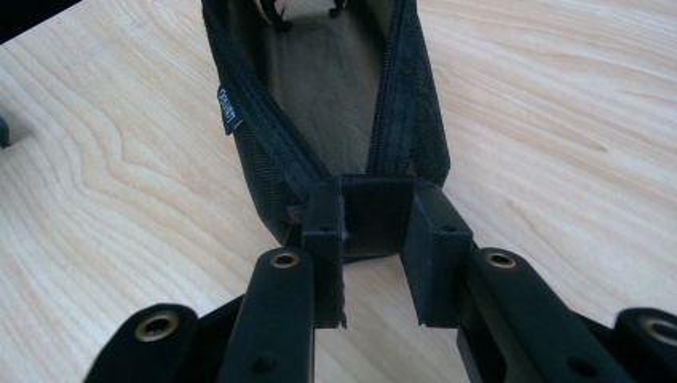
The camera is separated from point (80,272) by 0.17 m.
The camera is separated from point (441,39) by 0.24 m.
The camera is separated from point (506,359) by 0.06 m.
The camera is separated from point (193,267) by 0.17 m.
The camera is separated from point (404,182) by 0.10 m.
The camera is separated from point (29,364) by 0.15 m.
